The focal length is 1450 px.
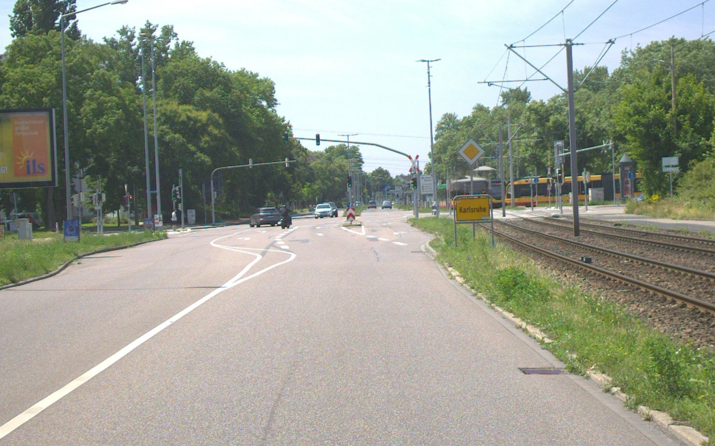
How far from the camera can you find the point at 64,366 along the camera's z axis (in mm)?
14003

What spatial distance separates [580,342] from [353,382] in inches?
130

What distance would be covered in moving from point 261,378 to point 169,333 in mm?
4505

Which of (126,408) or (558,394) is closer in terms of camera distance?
(126,408)

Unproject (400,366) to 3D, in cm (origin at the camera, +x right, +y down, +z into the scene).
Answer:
(42, 137, 1393)

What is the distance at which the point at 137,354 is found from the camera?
14958 millimetres

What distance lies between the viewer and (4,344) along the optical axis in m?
16.2

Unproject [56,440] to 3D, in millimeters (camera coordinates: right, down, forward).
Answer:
(-1987, 1427, 9585)

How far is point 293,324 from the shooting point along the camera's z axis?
18.7 m

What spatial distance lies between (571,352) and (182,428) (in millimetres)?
5527

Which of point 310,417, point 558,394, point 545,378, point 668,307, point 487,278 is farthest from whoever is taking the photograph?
point 487,278

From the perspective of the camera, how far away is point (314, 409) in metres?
11.0

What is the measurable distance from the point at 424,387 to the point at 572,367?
2.13m

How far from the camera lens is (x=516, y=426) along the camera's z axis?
33.5ft

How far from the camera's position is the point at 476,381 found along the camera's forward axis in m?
12.8

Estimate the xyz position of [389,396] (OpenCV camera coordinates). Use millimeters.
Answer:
(260, 1399, 11802)

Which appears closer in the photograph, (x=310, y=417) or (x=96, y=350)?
(x=310, y=417)

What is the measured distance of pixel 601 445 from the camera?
9.33 metres

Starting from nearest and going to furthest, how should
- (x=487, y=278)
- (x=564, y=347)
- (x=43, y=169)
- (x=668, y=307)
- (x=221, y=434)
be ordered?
1. (x=221, y=434)
2. (x=564, y=347)
3. (x=668, y=307)
4. (x=487, y=278)
5. (x=43, y=169)

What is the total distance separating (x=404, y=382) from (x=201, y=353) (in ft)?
10.2

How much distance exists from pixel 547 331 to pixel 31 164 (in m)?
38.2

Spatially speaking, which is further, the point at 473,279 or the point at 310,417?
the point at 473,279

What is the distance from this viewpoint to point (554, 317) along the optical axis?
58.0 feet
